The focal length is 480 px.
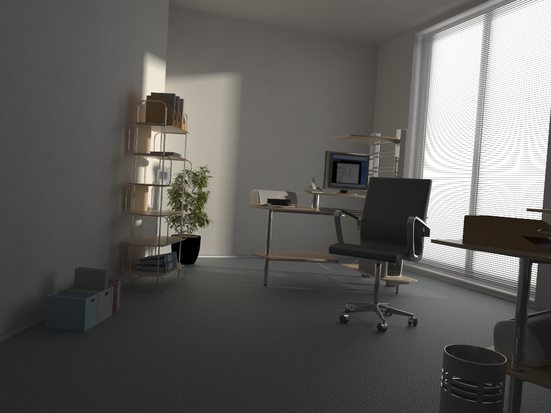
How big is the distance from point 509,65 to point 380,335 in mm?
3146

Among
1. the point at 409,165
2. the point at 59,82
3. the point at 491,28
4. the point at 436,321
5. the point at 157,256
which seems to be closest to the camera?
the point at 59,82

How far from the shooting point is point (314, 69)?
20.8 feet

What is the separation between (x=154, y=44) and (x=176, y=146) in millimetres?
1464

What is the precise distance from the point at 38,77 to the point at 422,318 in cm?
307

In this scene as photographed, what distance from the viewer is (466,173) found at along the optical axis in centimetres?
508

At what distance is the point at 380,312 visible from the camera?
329 cm

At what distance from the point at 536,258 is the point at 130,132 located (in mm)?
3371

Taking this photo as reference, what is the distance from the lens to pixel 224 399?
2.04 metres

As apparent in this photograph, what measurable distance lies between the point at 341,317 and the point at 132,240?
1846 mm

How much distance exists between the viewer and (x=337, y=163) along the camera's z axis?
4738mm

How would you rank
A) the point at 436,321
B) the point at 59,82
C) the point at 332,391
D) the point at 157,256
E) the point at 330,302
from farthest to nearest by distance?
the point at 157,256, the point at 330,302, the point at 436,321, the point at 59,82, the point at 332,391

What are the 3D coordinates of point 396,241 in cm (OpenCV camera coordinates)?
(90, 26, 355)

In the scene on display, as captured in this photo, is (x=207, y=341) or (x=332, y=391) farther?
(x=207, y=341)

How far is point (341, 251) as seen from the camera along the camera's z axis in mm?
3254

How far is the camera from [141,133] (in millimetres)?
4186

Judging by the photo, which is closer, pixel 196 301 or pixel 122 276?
pixel 196 301

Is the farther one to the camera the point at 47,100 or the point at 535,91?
the point at 535,91

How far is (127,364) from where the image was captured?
2355mm

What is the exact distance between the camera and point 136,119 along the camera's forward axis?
4.23 metres

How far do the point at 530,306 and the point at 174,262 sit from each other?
10.4 feet

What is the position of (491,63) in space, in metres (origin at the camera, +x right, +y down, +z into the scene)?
(2.20, -1.45, 4.85)

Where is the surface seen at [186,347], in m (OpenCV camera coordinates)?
(-0.49, 0.78, 2.64)
